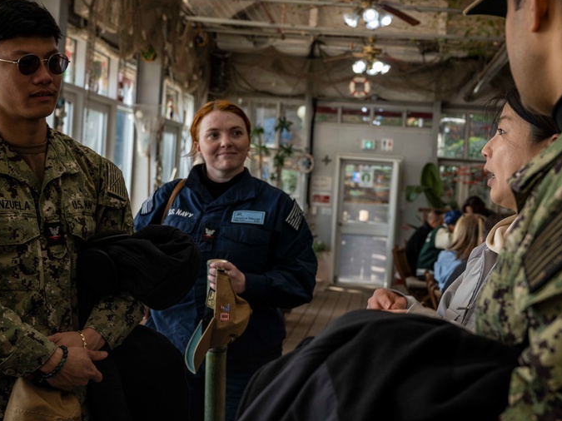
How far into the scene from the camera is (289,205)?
8.85 feet

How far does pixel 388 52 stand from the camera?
39.5ft

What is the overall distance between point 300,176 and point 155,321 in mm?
10288

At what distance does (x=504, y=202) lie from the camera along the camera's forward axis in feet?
5.36

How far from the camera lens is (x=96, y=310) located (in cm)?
182

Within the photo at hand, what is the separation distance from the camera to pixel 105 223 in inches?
77.0

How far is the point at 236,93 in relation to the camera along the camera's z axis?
12.7 meters

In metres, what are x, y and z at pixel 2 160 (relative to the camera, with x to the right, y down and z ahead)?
(-0.71, -0.13, 1.74)

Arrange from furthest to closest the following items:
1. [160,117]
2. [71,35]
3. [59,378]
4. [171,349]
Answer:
1. [160,117]
2. [71,35]
3. [171,349]
4. [59,378]

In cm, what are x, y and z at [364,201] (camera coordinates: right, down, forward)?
(165, -17, 1285)

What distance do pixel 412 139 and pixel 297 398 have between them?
39.7ft

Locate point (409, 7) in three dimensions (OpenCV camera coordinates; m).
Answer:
(1.56, -2.46, 7.91)

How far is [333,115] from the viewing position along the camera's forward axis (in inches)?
509

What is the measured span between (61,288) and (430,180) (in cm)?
1033

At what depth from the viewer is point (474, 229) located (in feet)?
17.3

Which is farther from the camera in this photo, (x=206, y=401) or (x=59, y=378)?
(x=206, y=401)

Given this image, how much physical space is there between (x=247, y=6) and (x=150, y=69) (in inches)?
89.0

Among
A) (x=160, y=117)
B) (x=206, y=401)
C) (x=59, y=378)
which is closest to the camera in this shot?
(x=59, y=378)

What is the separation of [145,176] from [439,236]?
4523mm

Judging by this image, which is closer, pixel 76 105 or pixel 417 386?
pixel 417 386

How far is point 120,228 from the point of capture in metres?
1.96

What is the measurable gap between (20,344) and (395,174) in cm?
1131
